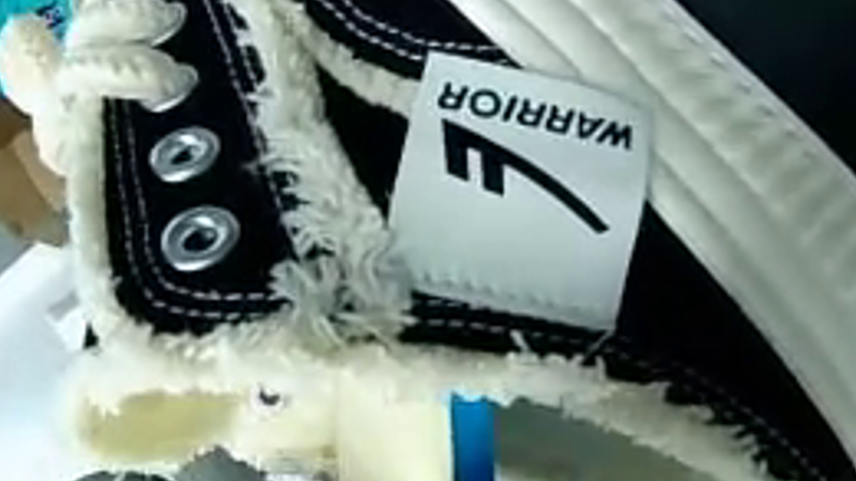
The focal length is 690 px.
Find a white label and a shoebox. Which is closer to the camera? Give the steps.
White label: at (521, 186), depth ≈ 9.2 cm
Shoebox: at (1, 176), depth ≈ 161.4 cm
Compare the depths: 9.2 < 161.4
Closer: white label
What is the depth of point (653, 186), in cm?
9.3
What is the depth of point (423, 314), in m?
0.086
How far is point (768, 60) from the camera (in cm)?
10.2
